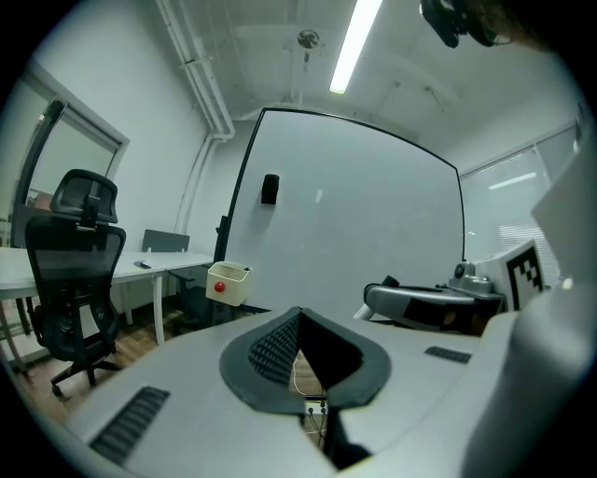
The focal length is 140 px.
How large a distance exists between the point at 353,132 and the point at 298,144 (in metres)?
0.268

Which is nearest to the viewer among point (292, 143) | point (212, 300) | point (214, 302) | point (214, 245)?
point (212, 300)

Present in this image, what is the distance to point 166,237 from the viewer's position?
1355 mm

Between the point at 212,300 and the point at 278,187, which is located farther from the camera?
the point at 278,187

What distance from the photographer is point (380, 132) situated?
539mm

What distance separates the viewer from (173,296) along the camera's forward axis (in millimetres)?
980

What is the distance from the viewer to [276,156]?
20.12 inches

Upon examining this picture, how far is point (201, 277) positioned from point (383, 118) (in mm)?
3813

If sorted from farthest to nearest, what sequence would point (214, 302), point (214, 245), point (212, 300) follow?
point (214, 245) > point (214, 302) > point (212, 300)

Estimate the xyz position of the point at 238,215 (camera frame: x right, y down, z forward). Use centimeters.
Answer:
(-22.0, -8.8, 49.3)

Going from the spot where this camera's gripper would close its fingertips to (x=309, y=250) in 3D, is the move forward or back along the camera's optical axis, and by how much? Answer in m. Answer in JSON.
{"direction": "forward", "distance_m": 0.377}

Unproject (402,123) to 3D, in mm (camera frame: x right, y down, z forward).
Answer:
(1959, -2166, 1831)

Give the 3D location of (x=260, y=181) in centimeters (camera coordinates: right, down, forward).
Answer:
(-14.1, -21.7, 50.2)

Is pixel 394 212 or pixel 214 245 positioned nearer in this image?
pixel 394 212

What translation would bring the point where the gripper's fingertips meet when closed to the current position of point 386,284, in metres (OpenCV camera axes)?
(0.085, -0.005, 0.021)

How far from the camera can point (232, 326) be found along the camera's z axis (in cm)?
7.2

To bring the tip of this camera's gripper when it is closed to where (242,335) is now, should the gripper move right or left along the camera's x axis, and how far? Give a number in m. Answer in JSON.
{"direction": "left", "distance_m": 0.037}

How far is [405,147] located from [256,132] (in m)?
0.728

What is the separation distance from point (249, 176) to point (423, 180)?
2.621 feet

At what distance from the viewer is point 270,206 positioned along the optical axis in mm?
495

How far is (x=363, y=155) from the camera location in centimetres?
52.2

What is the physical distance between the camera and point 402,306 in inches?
3.97

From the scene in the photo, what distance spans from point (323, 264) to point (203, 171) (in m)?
2.535

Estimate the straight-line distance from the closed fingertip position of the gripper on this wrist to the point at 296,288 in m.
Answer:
0.387

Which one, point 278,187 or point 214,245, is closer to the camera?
point 278,187

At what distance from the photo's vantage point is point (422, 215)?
51.2cm

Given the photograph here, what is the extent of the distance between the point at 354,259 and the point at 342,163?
14.89 inches
